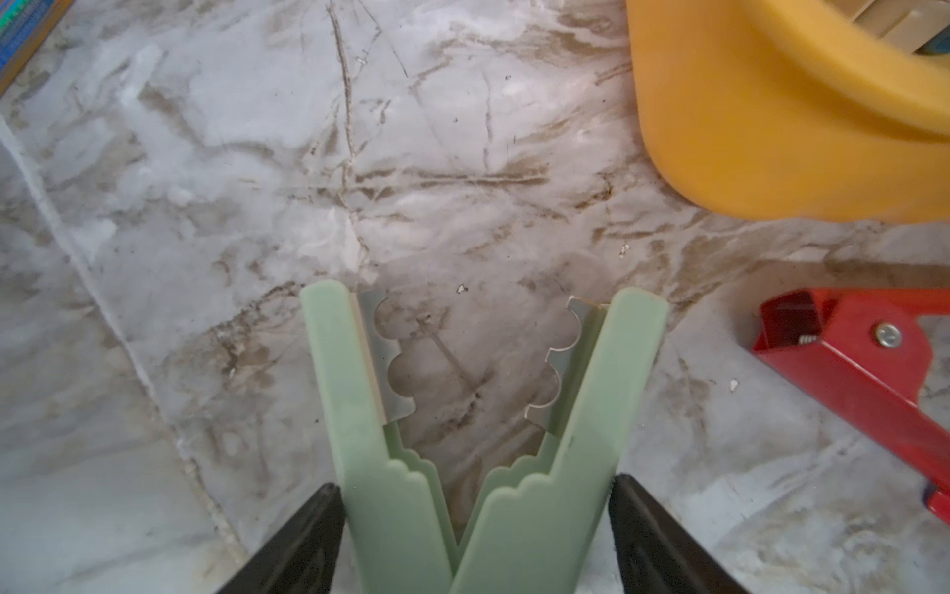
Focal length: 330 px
Q: Check the distance from my fingertips to the box at [772, 128]. Reply in plain English.
A: The separation between the fingertips and the box at [772, 128] measures 0.116 meters.
